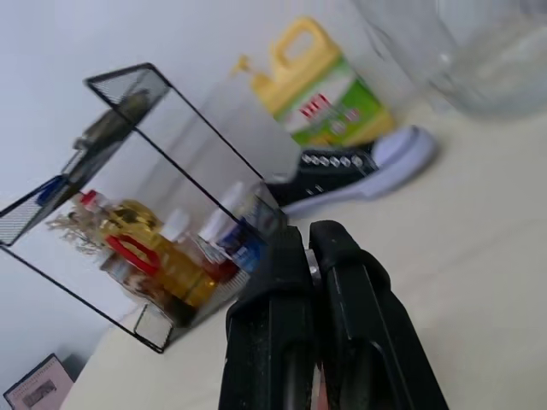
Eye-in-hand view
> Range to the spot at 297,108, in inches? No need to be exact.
20 in
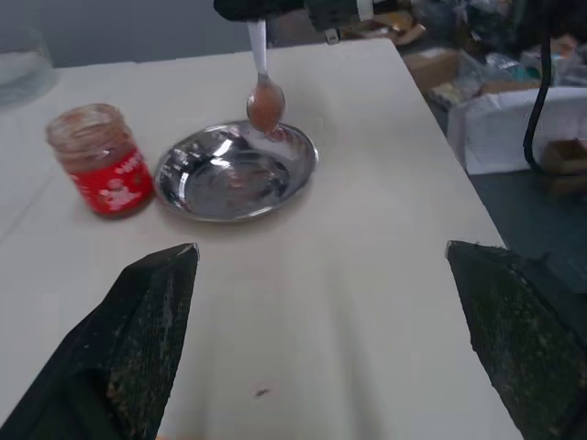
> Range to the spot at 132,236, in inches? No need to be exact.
12 in
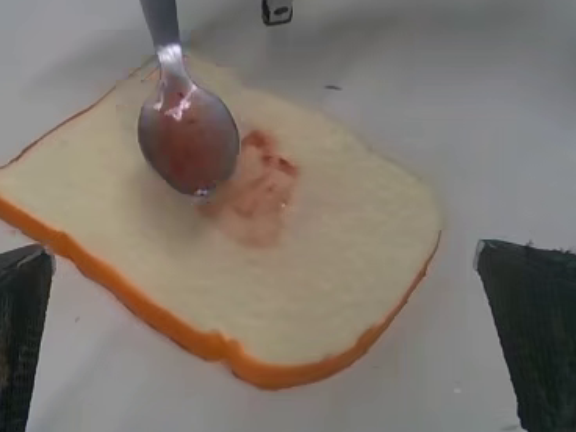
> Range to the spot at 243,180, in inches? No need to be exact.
9 in
